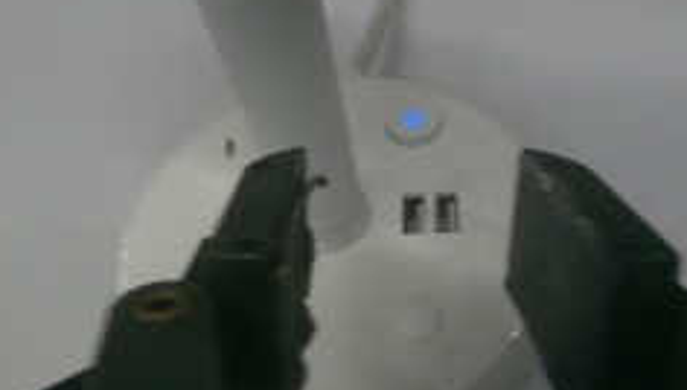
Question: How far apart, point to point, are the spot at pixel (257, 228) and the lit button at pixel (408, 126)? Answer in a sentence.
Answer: My estimate is 4.3 inches.

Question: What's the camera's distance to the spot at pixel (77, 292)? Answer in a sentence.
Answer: The depth is 8.0 inches.

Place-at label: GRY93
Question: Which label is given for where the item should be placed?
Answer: GRY93

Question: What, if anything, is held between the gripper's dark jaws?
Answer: Nothing; the jaws are open

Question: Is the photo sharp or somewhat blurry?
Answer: The photo is somewhat blurry, with soft edges and little fine detail.

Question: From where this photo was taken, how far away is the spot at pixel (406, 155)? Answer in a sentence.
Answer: Its depth is about 7.1 inches.

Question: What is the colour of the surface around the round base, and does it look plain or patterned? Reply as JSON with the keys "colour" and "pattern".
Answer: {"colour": "light grey", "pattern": "plain"}

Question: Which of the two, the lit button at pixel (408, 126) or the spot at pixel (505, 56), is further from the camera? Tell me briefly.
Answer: Farther: the spot at pixel (505, 56)

